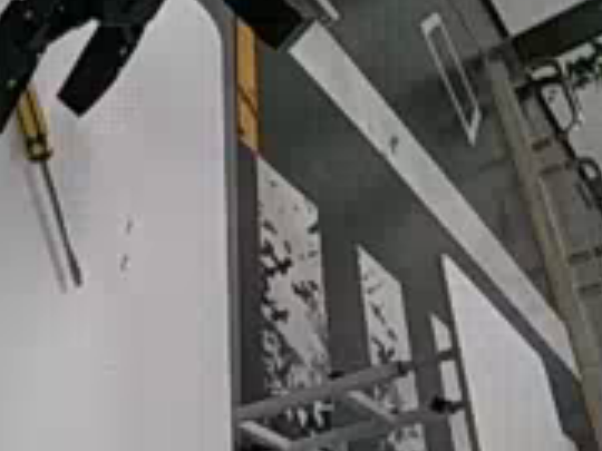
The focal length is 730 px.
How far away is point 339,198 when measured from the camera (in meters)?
3.123

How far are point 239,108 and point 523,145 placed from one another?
5.304 metres

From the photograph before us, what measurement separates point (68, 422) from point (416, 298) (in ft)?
10.185

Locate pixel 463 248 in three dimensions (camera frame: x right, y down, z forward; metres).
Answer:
(0.968, 0.147, 4.543)

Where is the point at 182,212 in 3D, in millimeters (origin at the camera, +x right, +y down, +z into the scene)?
(-115, -13, 689)

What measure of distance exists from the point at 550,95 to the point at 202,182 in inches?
328.60

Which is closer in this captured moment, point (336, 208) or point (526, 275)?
point (336, 208)

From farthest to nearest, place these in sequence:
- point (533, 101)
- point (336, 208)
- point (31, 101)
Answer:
point (533, 101) → point (336, 208) → point (31, 101)

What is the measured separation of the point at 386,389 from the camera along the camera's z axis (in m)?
2.831

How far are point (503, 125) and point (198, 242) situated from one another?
7.148m

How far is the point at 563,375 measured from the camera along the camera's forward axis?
5.728m

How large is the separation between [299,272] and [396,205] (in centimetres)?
133.4

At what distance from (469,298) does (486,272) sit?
3510 mm

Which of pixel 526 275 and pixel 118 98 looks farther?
pixel 526 275

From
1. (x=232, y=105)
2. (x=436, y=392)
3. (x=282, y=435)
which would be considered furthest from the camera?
(x=436, y=392)

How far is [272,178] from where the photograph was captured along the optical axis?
8.662ft

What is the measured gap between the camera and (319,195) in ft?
9.656

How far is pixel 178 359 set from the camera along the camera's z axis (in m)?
0.598

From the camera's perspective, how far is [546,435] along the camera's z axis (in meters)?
1.557

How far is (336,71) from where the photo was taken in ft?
12.278

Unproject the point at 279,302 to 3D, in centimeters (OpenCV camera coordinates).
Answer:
(-7.6, 24.9, 234.5)

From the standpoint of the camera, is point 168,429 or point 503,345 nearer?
point 168,429

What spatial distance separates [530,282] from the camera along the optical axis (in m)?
5.908
